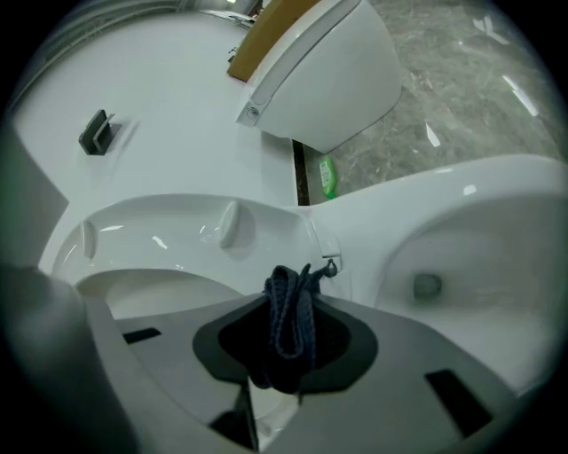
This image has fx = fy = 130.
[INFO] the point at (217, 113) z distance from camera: 53 cm
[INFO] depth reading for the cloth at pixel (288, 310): 9 cm
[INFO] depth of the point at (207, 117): 49 cm
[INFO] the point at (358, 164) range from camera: 54 cm
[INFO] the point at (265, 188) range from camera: 62 cm
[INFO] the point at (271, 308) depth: 9 cm
